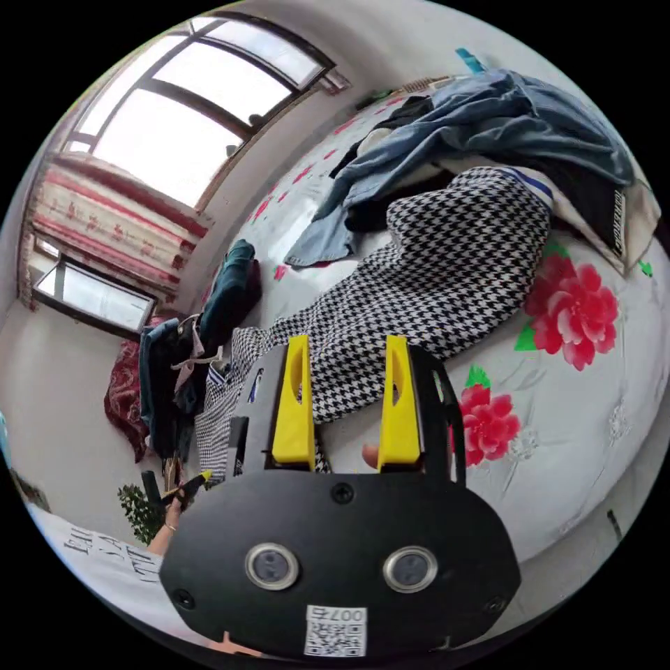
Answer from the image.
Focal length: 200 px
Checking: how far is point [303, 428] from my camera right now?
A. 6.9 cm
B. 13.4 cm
A
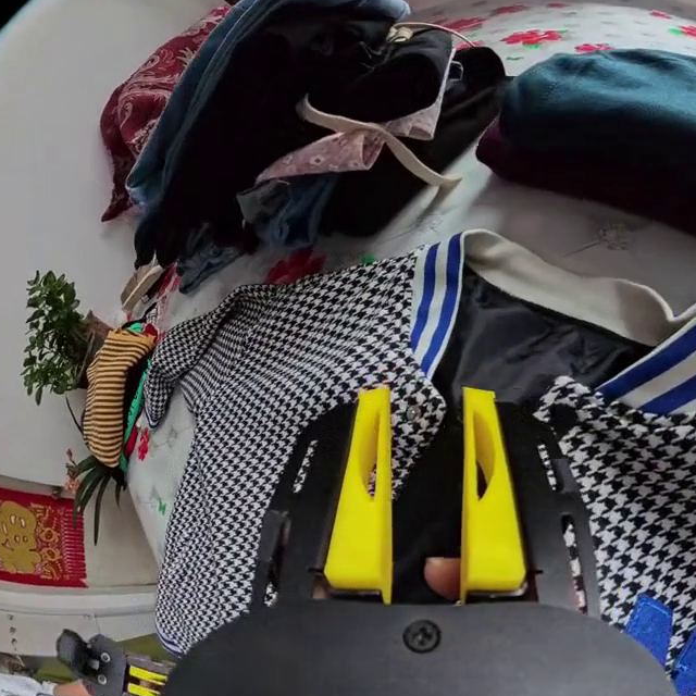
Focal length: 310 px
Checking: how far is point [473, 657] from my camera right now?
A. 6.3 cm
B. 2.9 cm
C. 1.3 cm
B
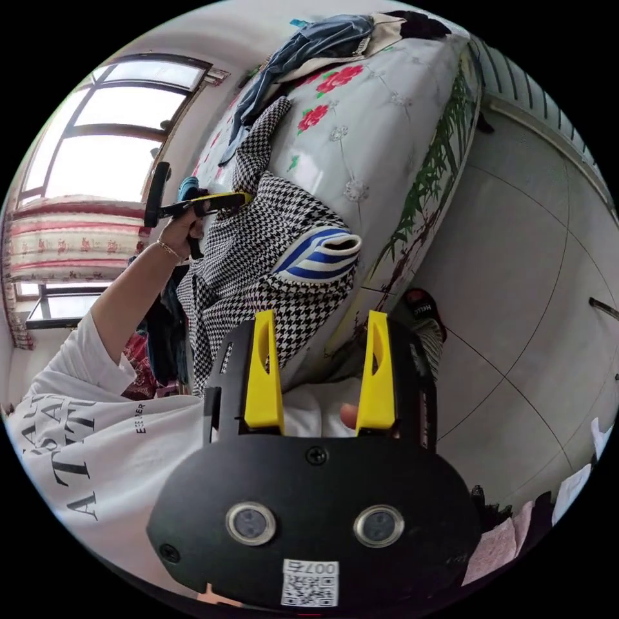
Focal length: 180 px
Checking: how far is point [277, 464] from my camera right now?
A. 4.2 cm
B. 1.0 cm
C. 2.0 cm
A
